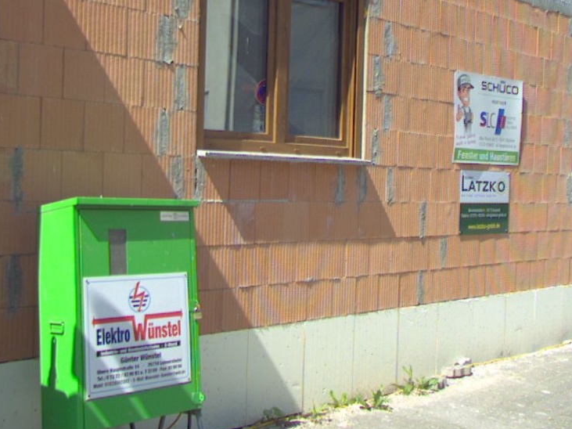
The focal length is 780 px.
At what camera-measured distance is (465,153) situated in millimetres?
6359

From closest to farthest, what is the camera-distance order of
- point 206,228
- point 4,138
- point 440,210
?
point 4,138, point 206,228, point 440,210

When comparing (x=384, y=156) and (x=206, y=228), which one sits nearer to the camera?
(x=206, y=228)

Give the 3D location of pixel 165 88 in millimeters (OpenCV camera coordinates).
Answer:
(-677, -680, 4293)

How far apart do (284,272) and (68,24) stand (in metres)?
2.05

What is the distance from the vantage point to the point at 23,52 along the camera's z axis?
3644 millimetres

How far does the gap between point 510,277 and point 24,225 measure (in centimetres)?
458

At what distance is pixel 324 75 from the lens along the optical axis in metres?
5.38

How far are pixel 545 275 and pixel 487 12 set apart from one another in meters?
2.38

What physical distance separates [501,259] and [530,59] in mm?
1697

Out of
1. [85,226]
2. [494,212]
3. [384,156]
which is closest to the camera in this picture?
[85,226]

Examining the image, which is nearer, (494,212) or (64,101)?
(64,101)

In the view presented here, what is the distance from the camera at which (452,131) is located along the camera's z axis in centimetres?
626

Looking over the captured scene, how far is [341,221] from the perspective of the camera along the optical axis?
212 inches

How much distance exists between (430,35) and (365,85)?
818 mm

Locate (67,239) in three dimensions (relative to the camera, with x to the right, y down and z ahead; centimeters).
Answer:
(-97, 11, 337)

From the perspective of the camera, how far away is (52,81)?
377 cm

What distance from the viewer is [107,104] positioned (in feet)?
13.2

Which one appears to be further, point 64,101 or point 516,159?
point 516,159

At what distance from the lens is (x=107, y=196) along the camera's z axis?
11.1 ft

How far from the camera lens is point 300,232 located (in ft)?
16.7

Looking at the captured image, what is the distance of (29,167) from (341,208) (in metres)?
2.34

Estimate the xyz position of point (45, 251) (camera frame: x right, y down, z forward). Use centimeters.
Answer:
(-112, 17, 352)
